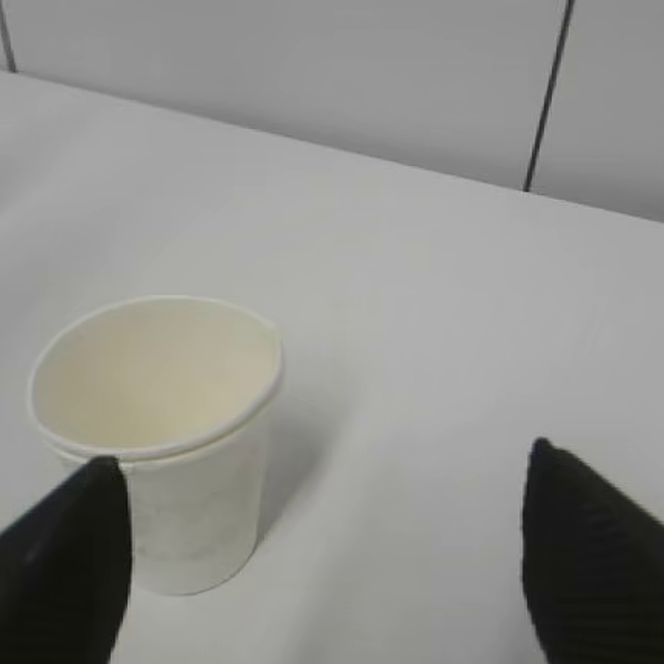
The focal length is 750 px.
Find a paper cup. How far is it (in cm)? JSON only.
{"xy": [163, 385], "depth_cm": 27.4}
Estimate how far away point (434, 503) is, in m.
0.304
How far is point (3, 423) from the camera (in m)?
0.327
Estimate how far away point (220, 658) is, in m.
0.252
